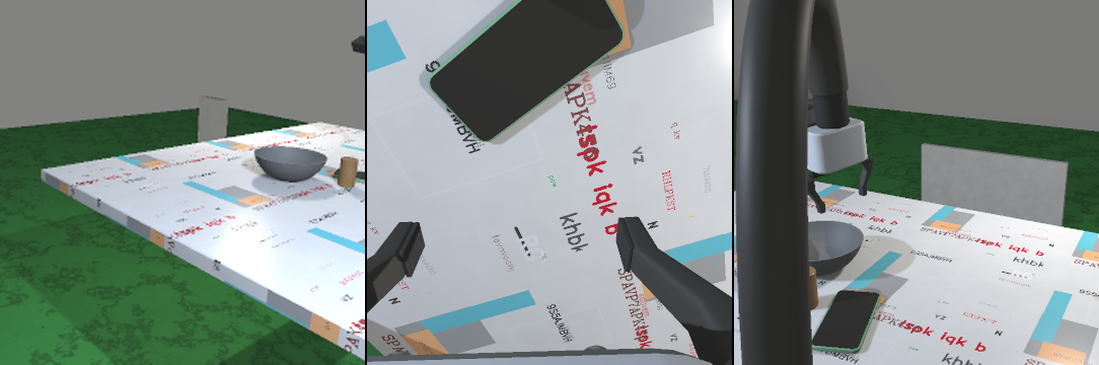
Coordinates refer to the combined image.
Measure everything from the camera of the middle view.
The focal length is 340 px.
> From the camera's point of view, which is nearer: the spot at (685,230) or the spot at (718,34)?
spot at (718,34)
> Camera-wise, the phone at (523,61) or the spot at (404,343), which is closer?
phone at (523,61)
> The spot at (711,144) or the spot at (466,4): which one is nearer the camera?
spot at (466,4)
> How far away from the viewer does the spot at (568,31) sit (millimeters)?
270
> How far away from the viewer does the spot at (518,310) sit (millimeters)?
455
> Judging from the image, how far is the phone at (523,61) from the spot at (466,4) (millimeters)?
60
